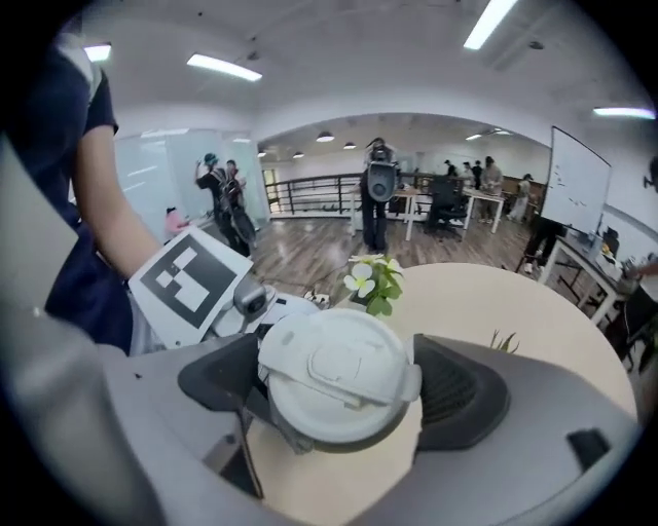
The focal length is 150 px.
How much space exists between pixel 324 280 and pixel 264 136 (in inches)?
139.15

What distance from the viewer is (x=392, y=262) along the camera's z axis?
0.259 m

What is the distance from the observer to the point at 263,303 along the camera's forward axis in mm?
116

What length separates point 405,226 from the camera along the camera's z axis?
103.68 inches

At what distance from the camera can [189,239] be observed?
83 mm

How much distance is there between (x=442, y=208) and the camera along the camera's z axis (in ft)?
7.264

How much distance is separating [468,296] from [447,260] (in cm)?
176.5

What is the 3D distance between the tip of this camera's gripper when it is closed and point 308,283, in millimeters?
1541

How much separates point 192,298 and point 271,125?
405.6cm

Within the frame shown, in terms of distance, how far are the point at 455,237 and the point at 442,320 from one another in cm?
260.8

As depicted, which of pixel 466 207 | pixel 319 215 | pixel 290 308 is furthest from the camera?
pixel 319 215

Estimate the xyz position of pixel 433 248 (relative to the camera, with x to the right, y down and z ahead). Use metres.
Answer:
(1.421, -0.167, 1.969)

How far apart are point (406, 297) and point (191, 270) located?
0.405m

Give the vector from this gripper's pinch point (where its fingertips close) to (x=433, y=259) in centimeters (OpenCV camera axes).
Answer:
(127.5, -5.9, 165.4)

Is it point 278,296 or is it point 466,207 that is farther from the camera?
point 466,207

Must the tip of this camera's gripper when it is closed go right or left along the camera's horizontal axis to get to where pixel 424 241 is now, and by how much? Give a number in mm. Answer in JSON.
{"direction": "right", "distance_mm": 1378}

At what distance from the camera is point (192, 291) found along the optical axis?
0.253ft

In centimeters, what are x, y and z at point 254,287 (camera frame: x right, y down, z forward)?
(-5.9, 2.1, 10.9)

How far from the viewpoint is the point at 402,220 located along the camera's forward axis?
279.6cm

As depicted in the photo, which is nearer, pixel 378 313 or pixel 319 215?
pixel 378 313

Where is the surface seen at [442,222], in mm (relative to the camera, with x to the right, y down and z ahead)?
(1953, -668, 2388)

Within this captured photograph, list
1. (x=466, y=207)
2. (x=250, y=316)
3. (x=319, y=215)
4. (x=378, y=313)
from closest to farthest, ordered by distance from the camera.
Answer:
(x=250, y=316), (x=378, y=313), (x=466, y=207), (x=319, y=215)

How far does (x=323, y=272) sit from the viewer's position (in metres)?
1.747

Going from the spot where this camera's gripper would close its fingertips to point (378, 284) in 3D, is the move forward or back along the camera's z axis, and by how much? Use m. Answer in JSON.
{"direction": "forward", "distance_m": 0.125}

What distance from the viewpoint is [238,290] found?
0.101m

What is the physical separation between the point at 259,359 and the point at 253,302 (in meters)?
0.045

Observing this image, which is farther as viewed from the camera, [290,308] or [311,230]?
[311,230]
